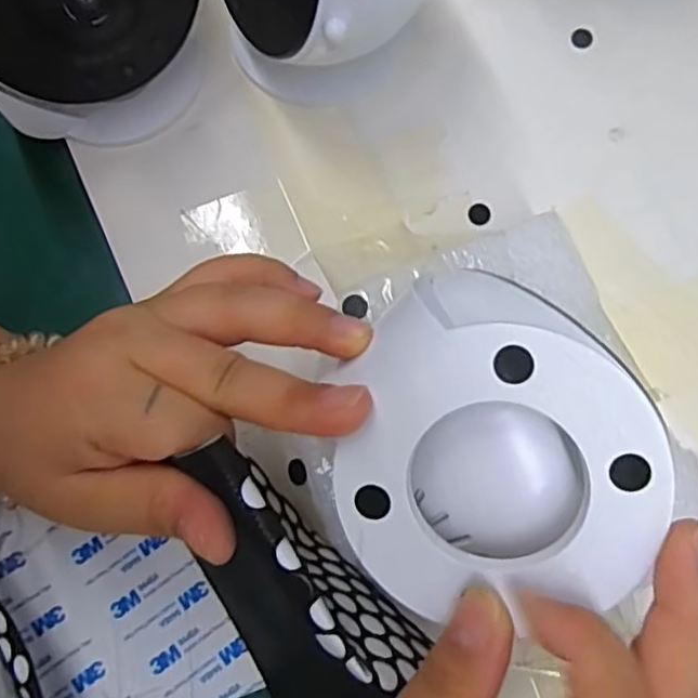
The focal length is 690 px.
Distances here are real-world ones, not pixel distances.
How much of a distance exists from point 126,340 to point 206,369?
2.5cm

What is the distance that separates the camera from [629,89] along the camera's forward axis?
333mm

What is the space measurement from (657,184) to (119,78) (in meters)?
0.246

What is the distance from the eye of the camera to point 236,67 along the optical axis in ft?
1.101

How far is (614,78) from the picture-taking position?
0.336 metres

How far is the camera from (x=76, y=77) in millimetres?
285

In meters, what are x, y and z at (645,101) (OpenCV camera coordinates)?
(0.144, -0.120, 0.331)

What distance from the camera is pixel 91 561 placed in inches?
11.40

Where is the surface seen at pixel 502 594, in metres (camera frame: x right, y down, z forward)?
(0.041, 0.065, 0.181)

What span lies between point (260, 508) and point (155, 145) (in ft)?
0.719

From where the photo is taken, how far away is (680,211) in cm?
31.7

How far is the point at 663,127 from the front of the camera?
0.328 m

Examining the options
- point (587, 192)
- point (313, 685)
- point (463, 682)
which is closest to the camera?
point (463, 682)

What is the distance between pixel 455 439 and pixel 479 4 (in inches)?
9.71

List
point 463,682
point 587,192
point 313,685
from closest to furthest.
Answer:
1. point 463,682
2. point 313,685
3. point 587,192

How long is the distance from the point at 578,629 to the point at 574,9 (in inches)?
11.95

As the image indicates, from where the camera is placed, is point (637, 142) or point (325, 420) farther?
point (637, 142)

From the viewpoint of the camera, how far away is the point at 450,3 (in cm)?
33.5

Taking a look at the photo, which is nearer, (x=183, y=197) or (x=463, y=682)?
(x=463, y=682)

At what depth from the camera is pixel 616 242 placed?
313 millimetres

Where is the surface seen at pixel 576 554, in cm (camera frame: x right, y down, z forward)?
(5.9, 5.4, 17.9)

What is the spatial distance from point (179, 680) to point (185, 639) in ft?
0.052

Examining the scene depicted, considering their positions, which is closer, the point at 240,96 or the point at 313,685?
the point at 313,685
